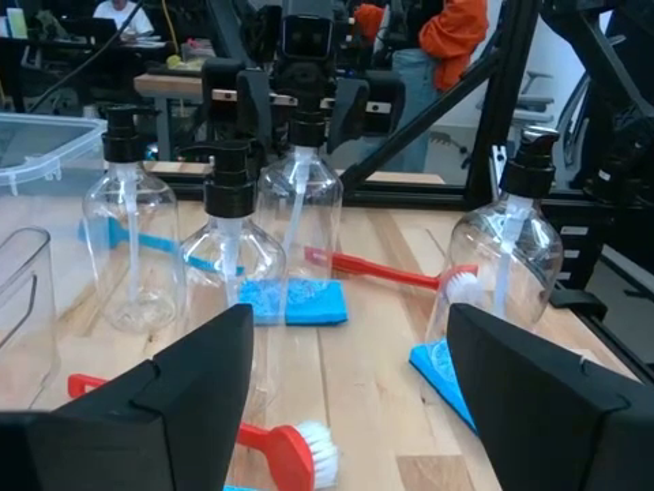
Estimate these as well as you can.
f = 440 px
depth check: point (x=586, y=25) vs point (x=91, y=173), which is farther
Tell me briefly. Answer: The farther one is point (x=586, y=25).
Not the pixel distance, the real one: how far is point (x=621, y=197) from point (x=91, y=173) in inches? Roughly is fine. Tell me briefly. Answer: About 30in, straight-line.
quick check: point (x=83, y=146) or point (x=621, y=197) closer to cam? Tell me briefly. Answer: That would be point (x=83, y=146).
